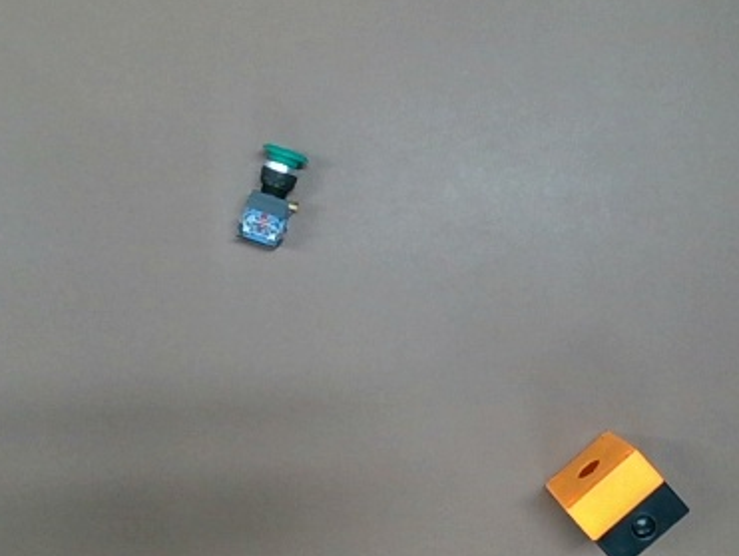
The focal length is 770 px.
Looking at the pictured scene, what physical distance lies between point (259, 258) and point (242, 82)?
14.3cm

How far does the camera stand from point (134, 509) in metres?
0.649

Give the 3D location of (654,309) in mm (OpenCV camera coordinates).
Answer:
(238, 27, 647)

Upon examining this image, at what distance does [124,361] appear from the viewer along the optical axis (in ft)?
2.123

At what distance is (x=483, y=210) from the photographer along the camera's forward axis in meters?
0.645

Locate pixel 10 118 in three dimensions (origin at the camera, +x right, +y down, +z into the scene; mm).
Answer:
(-295, -130, 642)

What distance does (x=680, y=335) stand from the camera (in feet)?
2.123

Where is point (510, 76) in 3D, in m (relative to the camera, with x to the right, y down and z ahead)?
(0.115, -0.162, 0.642)

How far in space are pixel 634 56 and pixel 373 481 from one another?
0.412 m

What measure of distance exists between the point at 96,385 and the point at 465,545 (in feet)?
1.130

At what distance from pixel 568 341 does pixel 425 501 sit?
7.18 inches

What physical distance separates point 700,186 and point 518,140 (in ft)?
0.508

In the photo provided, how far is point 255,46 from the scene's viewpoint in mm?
642

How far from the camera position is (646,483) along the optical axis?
57.4 cm

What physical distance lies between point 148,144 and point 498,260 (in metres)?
0.305

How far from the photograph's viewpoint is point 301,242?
0.646 meters

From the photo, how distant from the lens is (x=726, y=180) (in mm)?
644

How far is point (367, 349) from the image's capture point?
0.647 metres
